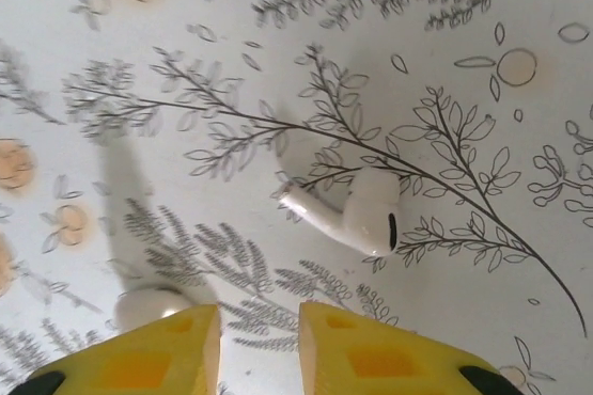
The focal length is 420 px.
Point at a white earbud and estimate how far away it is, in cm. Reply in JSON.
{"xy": [365, 224], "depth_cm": 10.5}
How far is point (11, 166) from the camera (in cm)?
12.8
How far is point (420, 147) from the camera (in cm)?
10.9
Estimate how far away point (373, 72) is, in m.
0.11
